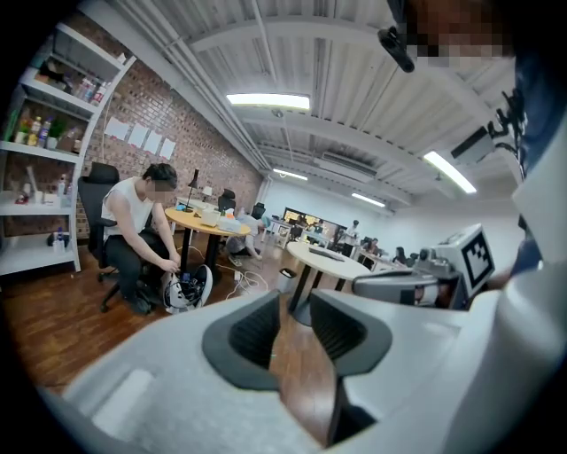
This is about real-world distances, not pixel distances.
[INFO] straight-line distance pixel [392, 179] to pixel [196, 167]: 498 cm.
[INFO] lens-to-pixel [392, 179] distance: 320 cm.
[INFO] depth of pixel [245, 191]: 478 cm.
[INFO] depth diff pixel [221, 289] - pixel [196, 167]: -90 cm.
